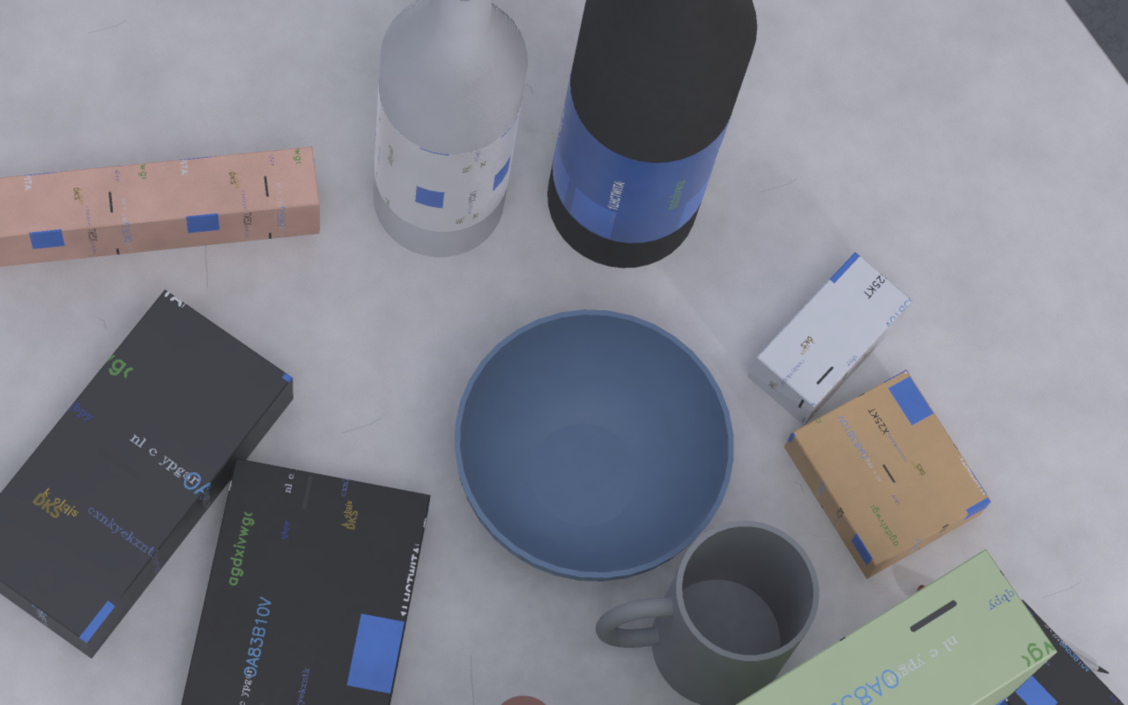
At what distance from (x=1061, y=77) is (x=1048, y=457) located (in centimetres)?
23.9

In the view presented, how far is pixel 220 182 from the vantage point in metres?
1.574

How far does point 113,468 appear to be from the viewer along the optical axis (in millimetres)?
1522

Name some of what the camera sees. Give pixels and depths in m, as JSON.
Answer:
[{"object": "box", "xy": [829, 338], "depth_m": 1.585}, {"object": "bowl", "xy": [593, 445], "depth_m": 1.586}]

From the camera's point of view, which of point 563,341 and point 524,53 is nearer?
point 524,53

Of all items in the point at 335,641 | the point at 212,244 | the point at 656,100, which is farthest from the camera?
the point at 212,244

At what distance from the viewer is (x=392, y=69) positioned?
1.441 m

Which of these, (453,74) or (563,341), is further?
(563,341)

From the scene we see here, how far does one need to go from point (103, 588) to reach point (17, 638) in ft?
0.212

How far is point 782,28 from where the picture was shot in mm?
1685

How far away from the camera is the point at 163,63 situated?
164.4 cm

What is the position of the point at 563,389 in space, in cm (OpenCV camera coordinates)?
(0.0, 2.0, 158.6)

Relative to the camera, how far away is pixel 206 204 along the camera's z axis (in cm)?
156.9

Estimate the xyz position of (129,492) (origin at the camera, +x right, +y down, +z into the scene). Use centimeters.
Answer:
(-23.3, 7.5, 151.9)

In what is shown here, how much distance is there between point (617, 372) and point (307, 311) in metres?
0.179

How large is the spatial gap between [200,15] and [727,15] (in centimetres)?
39.8

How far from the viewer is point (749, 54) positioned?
141.8 centimetres

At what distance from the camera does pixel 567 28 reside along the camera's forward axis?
167.4 cm
